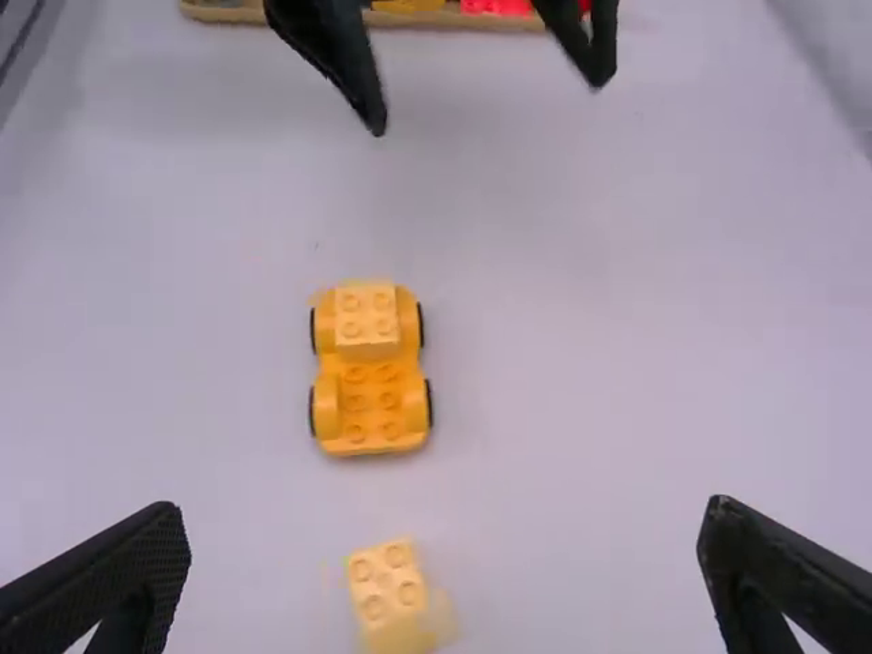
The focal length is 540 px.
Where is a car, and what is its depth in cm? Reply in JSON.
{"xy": [371, 410], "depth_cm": 26.7}
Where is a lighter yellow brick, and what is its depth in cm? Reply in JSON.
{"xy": [365, 320], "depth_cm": 27.1}
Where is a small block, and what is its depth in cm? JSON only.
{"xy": [388, 587], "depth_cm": 22.9}
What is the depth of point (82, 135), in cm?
37.7
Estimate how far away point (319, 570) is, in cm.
24.8
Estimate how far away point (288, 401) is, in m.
0.288
